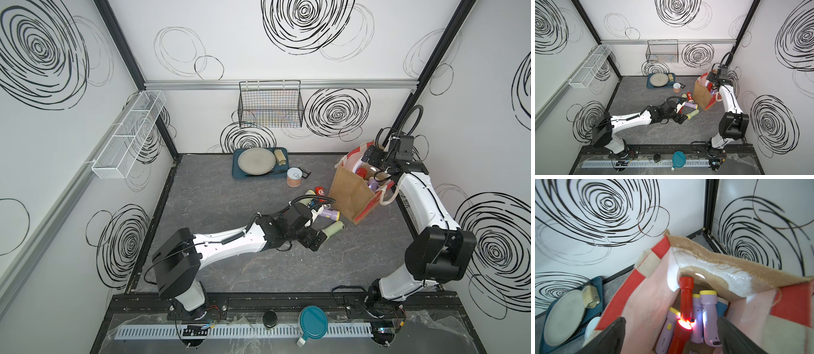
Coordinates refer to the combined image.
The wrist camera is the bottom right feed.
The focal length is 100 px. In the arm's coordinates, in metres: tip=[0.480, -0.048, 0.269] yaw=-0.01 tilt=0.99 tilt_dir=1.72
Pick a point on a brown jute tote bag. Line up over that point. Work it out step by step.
Brown jute tote bag: at (701, 251)
Going straight down, the gripper lands at: (689, 323)
Gap right in the picture ≈ 0.040 m
Gap up in the picture ≈ 0.087 m
Picture right, in the arm's axes = (cos(yaw), sin(yaw)) = (cos(-0.01), sin(-0.01)) = (1.000, -0.010)
Picture up, in the arm's axes = (-sin(yaw), cos(yaw)) = (0.010, 1.000)
Move = gap right × picture right + gap up × picture up = 0.040 × (1.000, -0.010) + 0.087 × (0.010, 1.000) = (0.041, 0.087) m
Goal = tip + move = (0.480, -0.048) + (0.041, 0.087) = (0.521, 0.039) m
Length of the move = √(0.041² + 0.087²) = 0.096 m
Lined up already (within 0.02 m)? 0.096 ≥ 0.02, so no
